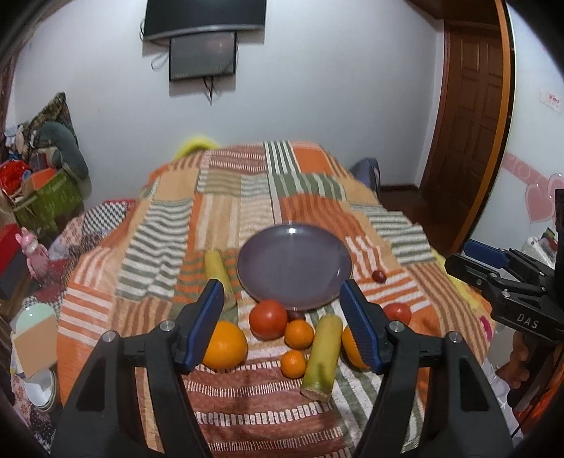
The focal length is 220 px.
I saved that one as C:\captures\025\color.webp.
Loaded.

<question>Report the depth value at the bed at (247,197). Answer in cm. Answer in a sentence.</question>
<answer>The distance between the lens and the bed at (247,197) is 54.9 centimeters.</answer>
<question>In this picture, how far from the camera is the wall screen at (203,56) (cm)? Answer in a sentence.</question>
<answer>The distance between the lens and the wall screen at (203,56) is 87.2 centimeters.</answer>
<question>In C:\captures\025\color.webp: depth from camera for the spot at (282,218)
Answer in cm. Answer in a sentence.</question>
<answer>Seen from the camera, the spot at (282,218) lies at a depth of 47.6 centimeters.</answer>
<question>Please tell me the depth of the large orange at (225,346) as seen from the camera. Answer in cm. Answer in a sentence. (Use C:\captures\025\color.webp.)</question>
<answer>Looking through the camera, the large orange at (225,346) is about 20.8 centimeters away.</answer>
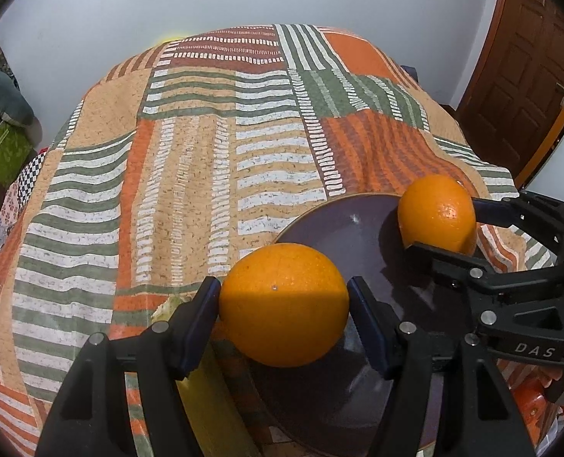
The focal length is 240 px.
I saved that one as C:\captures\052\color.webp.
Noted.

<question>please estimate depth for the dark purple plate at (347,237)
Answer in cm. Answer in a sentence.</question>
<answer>By my estimate, the dark purple plate at (347,237) is 16.0 centimeters from the camera.</answer>
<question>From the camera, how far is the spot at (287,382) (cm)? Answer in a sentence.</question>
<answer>The picture puts the spot at (287,382) at a depth of 11.6 centimeters.</answer>
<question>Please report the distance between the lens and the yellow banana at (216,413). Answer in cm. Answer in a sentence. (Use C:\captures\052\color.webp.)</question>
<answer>The yellow banana at (216,413) has a depth from the camera of 9.1 centimeters.</answer>
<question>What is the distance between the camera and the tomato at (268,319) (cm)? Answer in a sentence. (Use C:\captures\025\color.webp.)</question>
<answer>The camera depth at the tomato at (268,319) is 24.2 centimeters.</answer>
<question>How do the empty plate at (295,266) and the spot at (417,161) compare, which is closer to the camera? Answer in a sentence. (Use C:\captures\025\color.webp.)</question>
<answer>Between the empty plate at (295,266) and the spot at (417,161), the one closer to the camera is the empty plate at (295,266).</answer>
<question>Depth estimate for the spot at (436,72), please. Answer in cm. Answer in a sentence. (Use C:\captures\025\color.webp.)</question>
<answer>The spot at (436,72) sits 127.8 centimeters from the camera.</answer>
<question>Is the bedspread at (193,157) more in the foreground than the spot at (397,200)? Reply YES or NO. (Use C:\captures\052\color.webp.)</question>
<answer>NO</answer>
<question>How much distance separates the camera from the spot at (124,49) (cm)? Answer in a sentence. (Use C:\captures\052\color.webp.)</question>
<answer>The spot at (124,49) has a depth from the camera of 63.9 centimeters.</answer>
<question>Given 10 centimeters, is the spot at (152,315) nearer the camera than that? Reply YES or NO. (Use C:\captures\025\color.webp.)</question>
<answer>NO</answer>
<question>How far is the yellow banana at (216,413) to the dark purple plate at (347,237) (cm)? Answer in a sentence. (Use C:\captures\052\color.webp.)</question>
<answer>Going straight from the yellow banana at (216,413) to the dark purple plate at (347,237) covers 13.9 centimeters.</answer>
